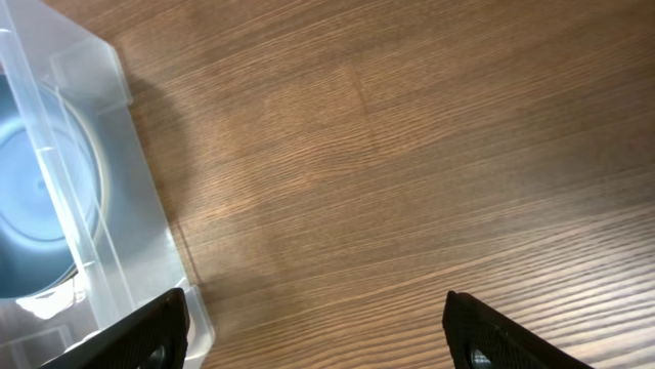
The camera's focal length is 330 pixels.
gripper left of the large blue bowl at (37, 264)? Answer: no
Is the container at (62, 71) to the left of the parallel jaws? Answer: yes
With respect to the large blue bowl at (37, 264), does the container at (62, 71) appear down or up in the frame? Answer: up
